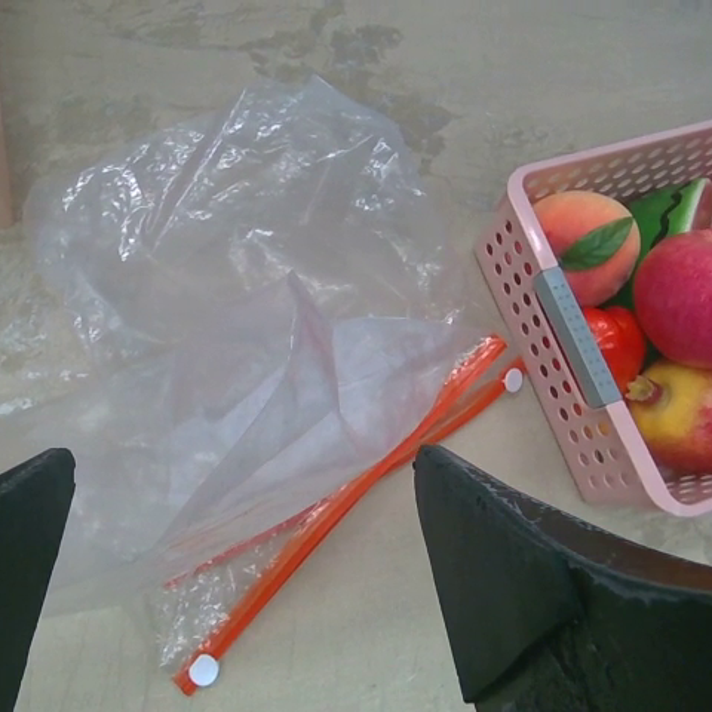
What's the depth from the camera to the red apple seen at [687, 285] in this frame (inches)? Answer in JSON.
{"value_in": 11.4}
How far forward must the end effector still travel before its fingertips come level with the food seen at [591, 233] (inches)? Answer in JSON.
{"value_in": 7.6}
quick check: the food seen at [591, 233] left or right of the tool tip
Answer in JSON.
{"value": "right"}
